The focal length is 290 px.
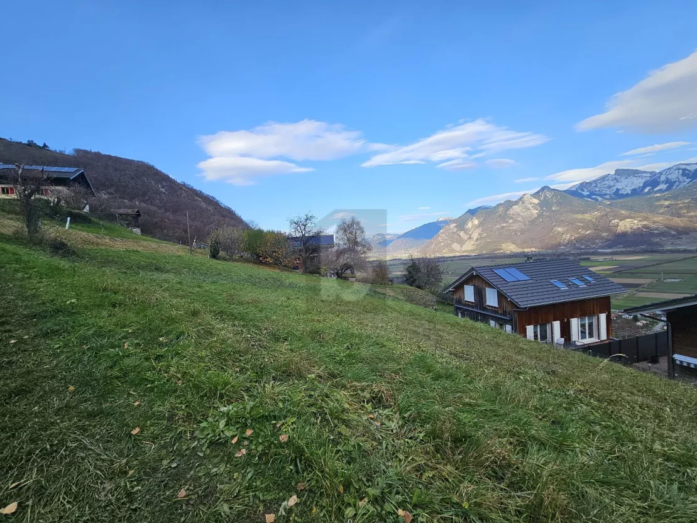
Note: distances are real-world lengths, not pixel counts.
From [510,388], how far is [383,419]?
2411 mm

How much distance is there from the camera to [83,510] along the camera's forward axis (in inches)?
77.8

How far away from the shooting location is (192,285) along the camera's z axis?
9.36m

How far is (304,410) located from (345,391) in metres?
0.71

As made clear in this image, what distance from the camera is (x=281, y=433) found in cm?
278

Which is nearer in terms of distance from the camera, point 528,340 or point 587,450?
point 587,450

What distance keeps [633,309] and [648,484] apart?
36.1 ft

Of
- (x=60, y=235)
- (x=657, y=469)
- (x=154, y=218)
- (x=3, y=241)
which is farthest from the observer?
(x=154, y=218)

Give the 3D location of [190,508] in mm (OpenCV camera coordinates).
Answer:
(-1124, 1751, 2072)

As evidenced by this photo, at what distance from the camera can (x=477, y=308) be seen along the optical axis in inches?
795

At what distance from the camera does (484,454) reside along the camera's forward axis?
8.73 ft

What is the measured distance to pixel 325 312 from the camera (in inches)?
339

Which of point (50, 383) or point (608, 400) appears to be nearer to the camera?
point (50, 383)

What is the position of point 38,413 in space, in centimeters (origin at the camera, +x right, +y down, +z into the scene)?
(-292, 143, 274)

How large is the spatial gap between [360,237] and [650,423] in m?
33.1

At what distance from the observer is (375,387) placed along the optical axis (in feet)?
12.5

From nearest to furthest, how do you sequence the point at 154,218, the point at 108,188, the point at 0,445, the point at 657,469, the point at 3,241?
1. the point at 0,445
2. the point at 657,469
3. the point at 3,241
4. the point at 154,218
5. the point at 108,188

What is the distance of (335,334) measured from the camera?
19.6ft

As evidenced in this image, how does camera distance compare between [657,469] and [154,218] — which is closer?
[657,469]

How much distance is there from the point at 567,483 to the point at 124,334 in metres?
5.68

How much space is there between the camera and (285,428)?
2.83m

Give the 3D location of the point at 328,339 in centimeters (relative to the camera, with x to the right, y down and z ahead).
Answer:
(-39, 150, 563)

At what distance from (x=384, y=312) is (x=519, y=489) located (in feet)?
30.4
